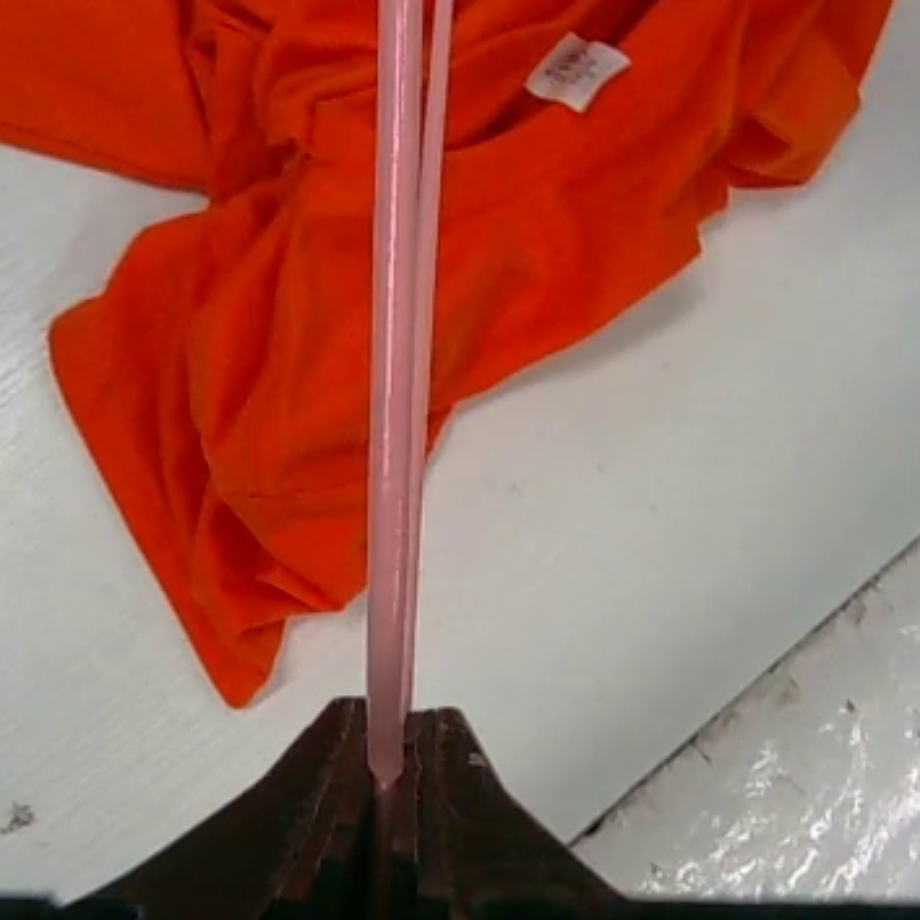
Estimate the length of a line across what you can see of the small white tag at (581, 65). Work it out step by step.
Real size ≈ 2.5 cm
Endpoints: (549, 100), (601, 45)
Size in pixels = sqrt((601 - 549)^2 + (100 - 45)^2) = 76 px
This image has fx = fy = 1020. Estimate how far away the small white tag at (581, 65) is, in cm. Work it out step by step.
Depth = focal length * real size / size in pixels = 1020 * 2.5 / 76 = 33.6 cm
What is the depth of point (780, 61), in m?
0.345
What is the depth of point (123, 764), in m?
0.361
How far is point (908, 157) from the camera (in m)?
0.420
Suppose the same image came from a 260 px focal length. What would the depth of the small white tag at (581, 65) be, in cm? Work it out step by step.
Depth = focal length * real size / size in pixels = 260 * 2.5 / 76 = 8.6 cm
